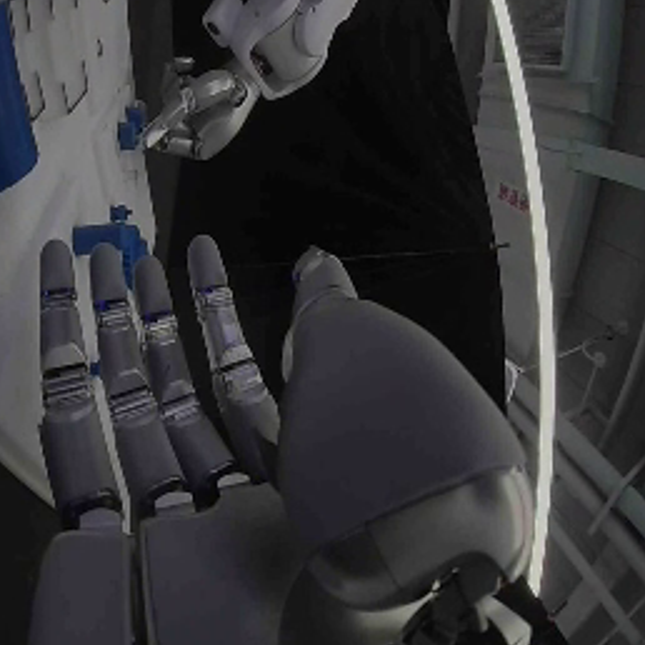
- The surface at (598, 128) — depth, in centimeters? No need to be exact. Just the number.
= 167
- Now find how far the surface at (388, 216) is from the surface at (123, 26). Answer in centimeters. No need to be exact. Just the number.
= 79
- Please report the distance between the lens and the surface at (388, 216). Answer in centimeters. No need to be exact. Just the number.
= 95
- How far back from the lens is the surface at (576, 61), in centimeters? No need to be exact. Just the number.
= 159
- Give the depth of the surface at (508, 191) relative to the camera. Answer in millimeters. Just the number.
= 2338
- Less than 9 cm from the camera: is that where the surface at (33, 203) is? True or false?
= False
